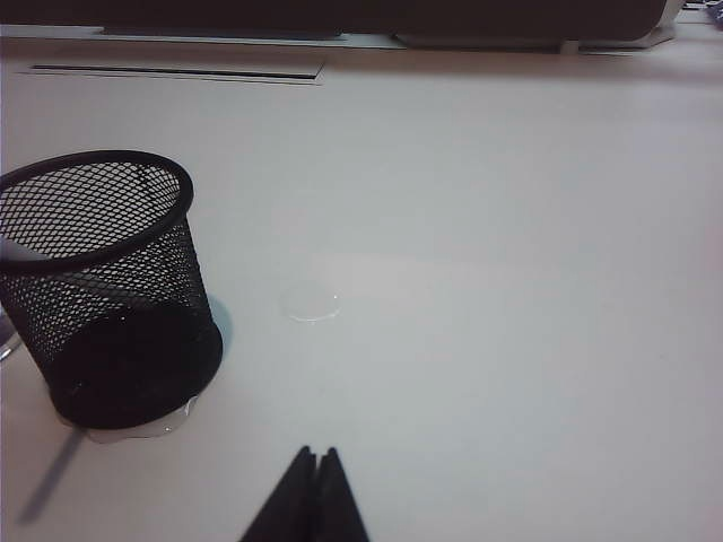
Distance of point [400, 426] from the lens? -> approximately 24.1 centimetres
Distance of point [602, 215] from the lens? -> approximately 38.9 centimetres
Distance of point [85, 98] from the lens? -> approximately 57.6 centimetres
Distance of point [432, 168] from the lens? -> approximately 44.8 centimetres
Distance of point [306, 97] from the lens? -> approximately 58.6 centimetres
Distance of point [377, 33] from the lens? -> approximately 72.5 centimetres
